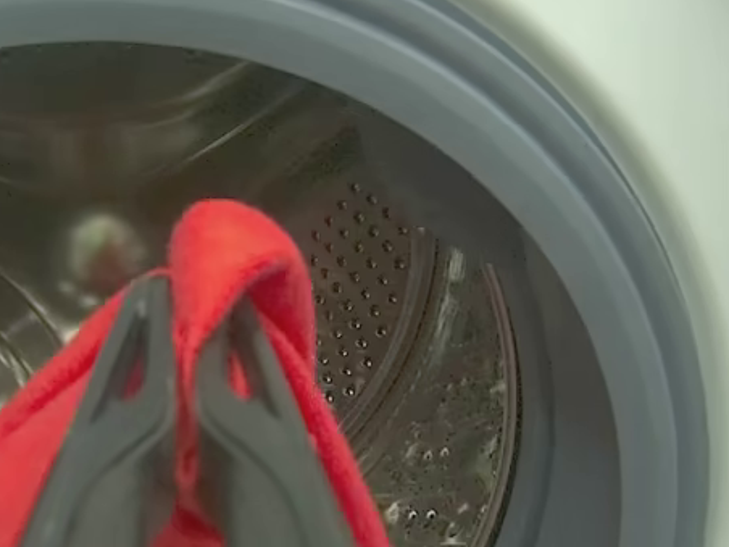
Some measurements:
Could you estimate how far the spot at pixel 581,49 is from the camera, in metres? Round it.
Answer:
About 0.20 m.
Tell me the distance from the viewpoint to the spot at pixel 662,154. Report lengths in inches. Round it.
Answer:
About 9 in.
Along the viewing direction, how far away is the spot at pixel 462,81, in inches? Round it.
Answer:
About 8 in.
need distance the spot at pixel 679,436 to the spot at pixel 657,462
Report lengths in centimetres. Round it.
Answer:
About 1 cm.
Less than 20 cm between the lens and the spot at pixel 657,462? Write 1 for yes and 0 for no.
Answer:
0
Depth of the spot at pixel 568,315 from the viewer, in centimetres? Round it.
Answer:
About 23 cm.
